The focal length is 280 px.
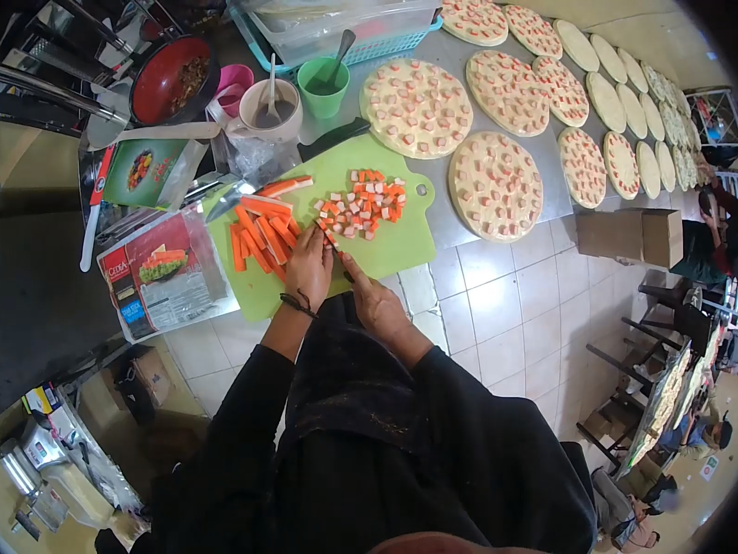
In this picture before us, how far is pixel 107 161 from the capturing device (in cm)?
30.1

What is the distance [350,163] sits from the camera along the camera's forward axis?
43.4 centimetres

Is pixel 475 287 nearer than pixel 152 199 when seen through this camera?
No

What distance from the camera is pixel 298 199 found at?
17.22 inches

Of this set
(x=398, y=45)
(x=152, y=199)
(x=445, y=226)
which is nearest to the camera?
(x=152, y=199)

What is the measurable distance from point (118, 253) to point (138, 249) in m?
0.051

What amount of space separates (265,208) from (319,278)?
0.141 metres

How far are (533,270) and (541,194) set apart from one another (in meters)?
1.013

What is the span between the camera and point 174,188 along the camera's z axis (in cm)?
30.9

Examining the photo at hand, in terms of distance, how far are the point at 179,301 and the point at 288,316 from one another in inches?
8.25

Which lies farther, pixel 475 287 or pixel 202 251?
pixel 475 287

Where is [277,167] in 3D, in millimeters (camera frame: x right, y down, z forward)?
(-153, -190, 442)

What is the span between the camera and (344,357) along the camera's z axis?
0.641 meters

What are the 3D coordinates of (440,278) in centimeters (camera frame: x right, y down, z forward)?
(32.7, 0.7, 126.8)

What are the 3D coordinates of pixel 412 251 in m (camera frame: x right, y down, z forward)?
(0.074, -0.042, 0.472)

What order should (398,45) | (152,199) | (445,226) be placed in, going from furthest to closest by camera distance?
1. (445,226)
2. (398,45)
3. (152,199)

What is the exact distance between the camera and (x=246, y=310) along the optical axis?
455mm

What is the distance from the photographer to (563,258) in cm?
133.8

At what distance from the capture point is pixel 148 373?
101.0 cm

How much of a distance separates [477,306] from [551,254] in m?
0.548

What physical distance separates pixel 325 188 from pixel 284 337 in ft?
0.784

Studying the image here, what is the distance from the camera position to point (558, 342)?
1.441 m
